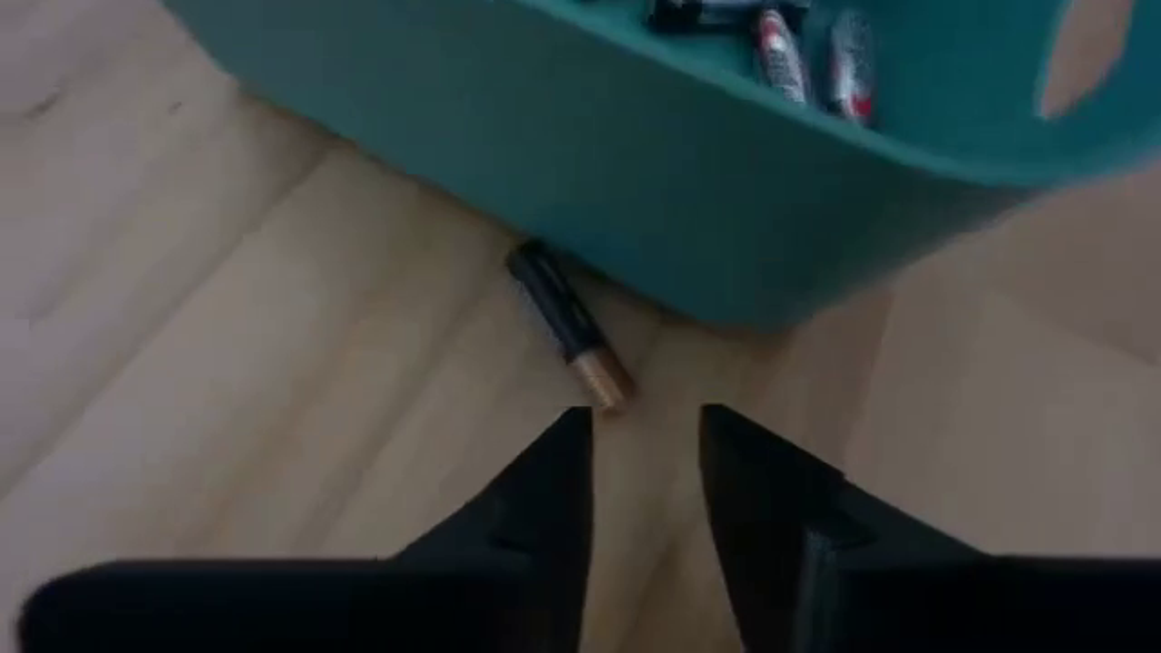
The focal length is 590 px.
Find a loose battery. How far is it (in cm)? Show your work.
Location: (566, 327)
Edge pixels: (519, 244), (621, 405)
Span in pixels = sqrt((621 - 519)^2 + (405 - 244)^2) = 191 px
Physical span: about 4.3 cm
Depth = focal length * physical span / span in pixels = 590 * 4.3 / 191 = 13.3 cm
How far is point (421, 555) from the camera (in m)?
0.057
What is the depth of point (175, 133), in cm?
14.7
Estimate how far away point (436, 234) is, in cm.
14.2
